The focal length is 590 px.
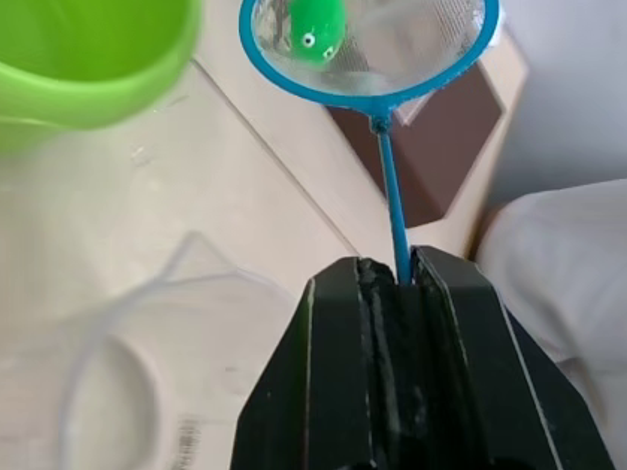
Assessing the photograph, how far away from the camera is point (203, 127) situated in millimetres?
311

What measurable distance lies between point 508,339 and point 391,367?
0.014m

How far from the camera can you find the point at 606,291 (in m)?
0.465

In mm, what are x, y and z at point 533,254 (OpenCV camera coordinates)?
(190, 17, 494)

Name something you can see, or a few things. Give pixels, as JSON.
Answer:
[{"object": "net", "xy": [369, 9]}]

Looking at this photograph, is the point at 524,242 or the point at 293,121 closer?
the point at 293,121

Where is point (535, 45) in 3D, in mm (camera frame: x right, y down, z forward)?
(243, -208, 618)

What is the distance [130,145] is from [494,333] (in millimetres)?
238

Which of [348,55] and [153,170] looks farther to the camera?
[153,170]

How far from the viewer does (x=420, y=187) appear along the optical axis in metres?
0.390

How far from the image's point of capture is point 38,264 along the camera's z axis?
0.774ft

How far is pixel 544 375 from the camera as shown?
0.208 ft

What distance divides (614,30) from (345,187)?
382 millimetres

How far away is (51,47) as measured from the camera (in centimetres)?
24.6

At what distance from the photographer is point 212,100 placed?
0.319 meters

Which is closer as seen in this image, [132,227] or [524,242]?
[132,227]

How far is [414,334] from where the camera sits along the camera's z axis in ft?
0.241

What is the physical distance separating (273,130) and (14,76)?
0.204m
